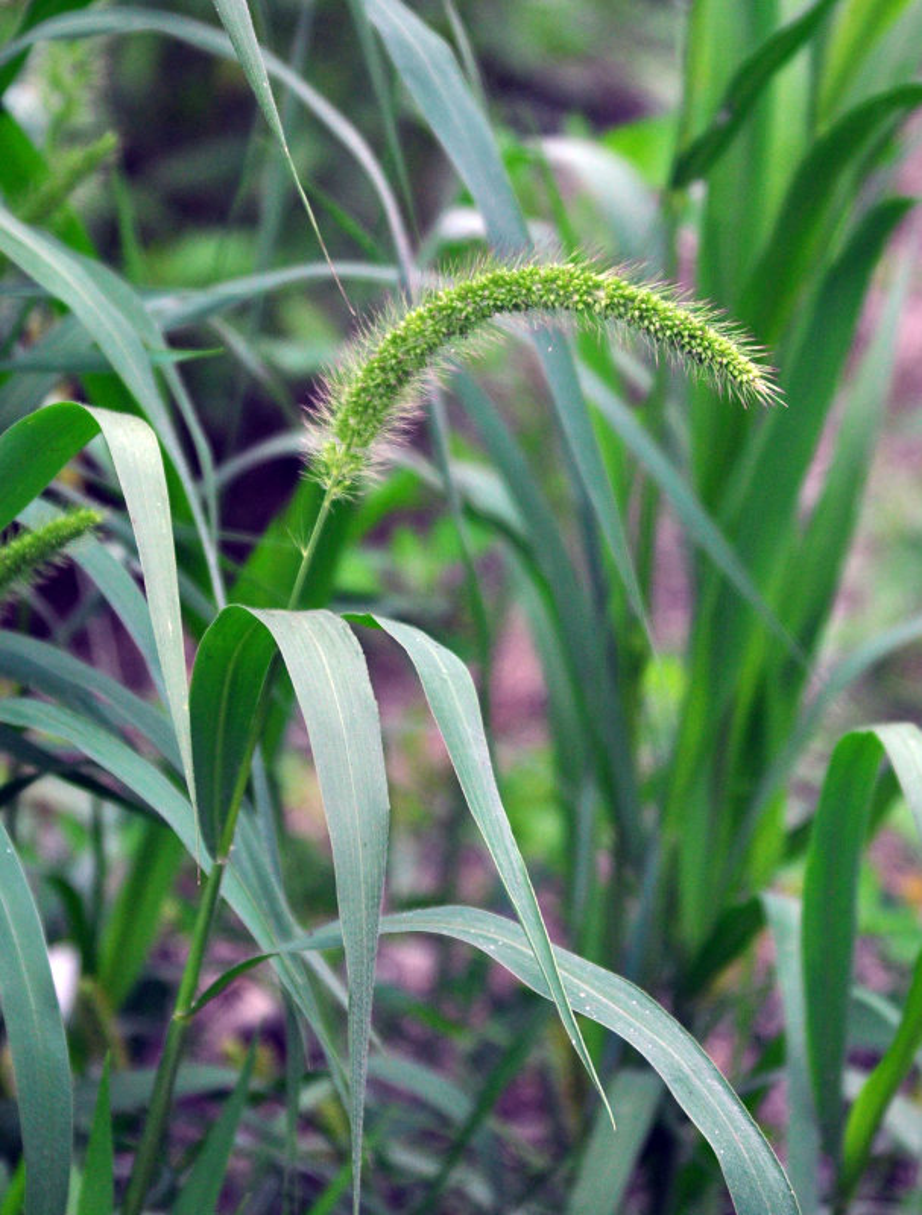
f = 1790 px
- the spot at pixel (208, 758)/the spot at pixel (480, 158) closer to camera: the spot at pixel (208, 758)
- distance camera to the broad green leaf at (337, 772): 44.5 cm
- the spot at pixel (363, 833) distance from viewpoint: 44.4 cm
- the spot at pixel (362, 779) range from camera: 44.7 cm
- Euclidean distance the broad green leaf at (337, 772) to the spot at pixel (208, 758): 7.8 cm
